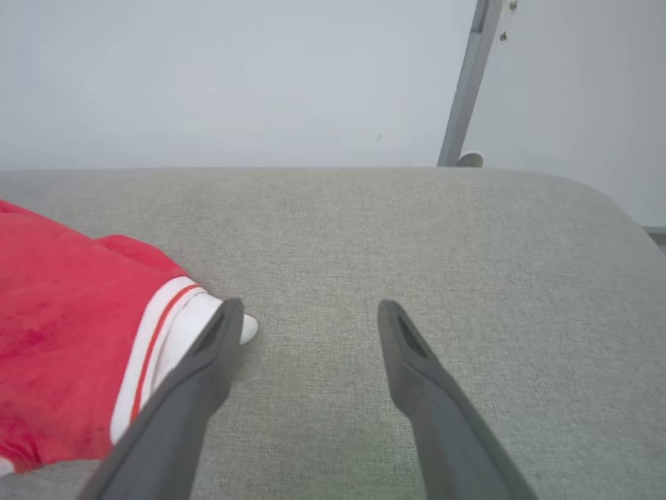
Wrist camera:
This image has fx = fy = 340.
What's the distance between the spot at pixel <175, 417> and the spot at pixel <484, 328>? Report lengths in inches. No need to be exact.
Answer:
9 inches.
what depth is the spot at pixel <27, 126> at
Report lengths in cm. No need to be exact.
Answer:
50 centimeters.
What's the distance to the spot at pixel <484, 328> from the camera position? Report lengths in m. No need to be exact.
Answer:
0.25 meters.
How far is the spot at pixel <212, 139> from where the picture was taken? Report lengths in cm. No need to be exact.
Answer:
54 centimeters.
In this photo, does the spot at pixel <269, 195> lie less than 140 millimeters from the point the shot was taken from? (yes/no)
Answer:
No.
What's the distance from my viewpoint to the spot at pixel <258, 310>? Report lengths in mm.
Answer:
244 millimeters.
